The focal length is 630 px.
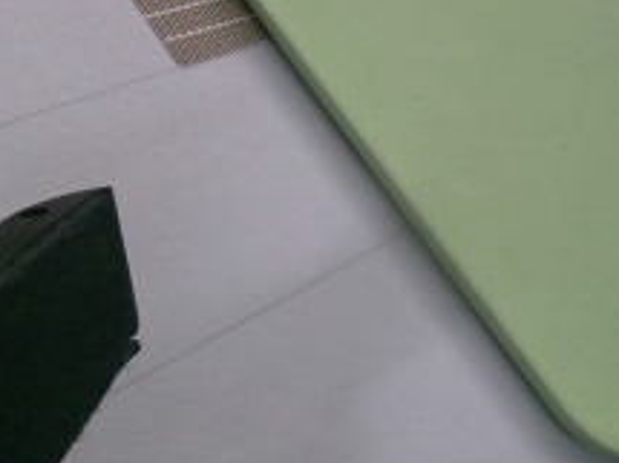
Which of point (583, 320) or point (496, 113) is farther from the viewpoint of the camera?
point (496, 113)

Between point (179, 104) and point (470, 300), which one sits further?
point (179, 104)

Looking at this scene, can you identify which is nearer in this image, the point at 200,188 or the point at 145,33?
the point at 200,188

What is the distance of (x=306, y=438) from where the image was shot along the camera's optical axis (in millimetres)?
173

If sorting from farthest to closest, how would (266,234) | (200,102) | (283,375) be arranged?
(200,102)
(266,234)
(283,375)

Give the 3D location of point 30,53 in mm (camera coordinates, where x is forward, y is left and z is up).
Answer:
(223, 91, 58)

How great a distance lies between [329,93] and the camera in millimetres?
221

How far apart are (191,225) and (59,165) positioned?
0.144 feet

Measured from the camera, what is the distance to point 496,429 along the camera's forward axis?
0.594 feet

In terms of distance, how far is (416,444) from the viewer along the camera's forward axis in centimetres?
17.6

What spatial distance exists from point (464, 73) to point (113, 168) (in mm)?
135

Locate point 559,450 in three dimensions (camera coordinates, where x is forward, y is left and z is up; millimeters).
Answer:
(180, -77, -67)

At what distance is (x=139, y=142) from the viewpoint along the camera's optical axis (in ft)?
0.697

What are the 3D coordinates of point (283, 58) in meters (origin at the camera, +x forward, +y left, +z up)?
(0.240, 0.009, 0.064)

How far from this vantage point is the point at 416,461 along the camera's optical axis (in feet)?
0.568

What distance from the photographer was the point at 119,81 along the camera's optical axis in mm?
223

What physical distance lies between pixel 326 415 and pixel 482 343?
56mm

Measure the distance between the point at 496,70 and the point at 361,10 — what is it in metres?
0.059

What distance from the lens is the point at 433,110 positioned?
0.234 metres

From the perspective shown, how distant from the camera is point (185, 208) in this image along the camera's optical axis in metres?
0.203

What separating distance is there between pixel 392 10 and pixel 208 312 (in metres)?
0.147

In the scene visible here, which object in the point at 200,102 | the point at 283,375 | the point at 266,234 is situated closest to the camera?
the point at 283,375
